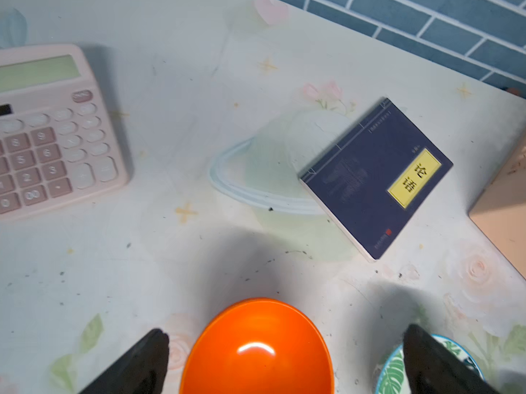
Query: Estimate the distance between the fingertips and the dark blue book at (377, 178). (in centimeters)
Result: Roughly 25.5 cm.
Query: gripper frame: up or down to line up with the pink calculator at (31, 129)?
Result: Move the gripper up.
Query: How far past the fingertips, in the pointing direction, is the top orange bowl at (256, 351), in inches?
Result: About 3.2 in.
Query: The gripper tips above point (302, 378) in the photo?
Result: Yes.
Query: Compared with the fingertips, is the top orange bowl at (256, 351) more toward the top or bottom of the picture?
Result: The top orange bowl at (256, 351) is nearer the bottom of the picture than the fingertips.
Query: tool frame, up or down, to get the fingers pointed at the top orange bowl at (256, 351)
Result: Move down.
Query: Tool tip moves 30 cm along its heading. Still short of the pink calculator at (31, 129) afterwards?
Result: No
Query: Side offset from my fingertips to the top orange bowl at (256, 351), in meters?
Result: Around 0.028 m left.
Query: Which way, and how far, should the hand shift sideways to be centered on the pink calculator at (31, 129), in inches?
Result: Approximately 9.7 in left.
